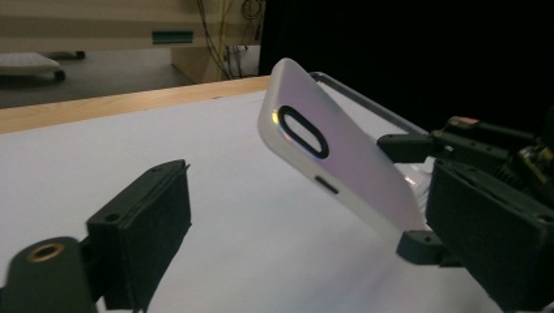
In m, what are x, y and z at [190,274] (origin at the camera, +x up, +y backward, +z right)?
(-0.099, -0.236, -0.073)

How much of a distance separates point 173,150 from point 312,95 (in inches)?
9.82

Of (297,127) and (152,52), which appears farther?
(152,52)

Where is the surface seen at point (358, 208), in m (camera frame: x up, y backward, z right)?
(-0.025, -0.140, 0.040)

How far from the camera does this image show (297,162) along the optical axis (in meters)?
0.12

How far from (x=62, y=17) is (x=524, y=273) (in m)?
1.50

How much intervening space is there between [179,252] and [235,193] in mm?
92

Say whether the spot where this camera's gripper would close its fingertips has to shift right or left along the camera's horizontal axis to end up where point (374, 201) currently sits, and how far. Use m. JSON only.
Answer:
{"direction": "right", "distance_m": 0.041}

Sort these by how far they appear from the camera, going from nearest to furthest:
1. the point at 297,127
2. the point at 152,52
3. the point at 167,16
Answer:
1. the point at 297,127
2. the point at 167,16
3. the point at 152,52

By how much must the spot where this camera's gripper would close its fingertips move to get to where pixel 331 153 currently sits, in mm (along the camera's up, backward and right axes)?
(9, -26, 17)

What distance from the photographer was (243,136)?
16.47 inches

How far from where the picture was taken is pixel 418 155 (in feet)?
0.70

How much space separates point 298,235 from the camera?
0.29 metres

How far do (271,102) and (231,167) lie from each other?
0.24 metres

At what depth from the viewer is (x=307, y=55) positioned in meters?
1.42

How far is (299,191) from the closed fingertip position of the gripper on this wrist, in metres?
0.24

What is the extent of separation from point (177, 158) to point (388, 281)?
0.887 ft

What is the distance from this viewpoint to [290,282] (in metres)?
0.25

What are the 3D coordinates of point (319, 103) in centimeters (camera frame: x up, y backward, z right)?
(3.1, -16.8, 2.5)

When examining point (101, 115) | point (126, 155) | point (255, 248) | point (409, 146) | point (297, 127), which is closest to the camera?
point (297, 127)

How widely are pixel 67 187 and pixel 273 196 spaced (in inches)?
8.36

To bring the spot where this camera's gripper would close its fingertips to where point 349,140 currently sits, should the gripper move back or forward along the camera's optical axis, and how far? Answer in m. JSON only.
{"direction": "forward", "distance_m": 0.060}

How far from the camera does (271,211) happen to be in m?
0.31

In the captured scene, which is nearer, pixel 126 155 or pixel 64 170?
pixel 64 170

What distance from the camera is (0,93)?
140.2 centimetres

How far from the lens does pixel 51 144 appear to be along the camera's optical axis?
1.063ft

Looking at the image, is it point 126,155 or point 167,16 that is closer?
point 126,155
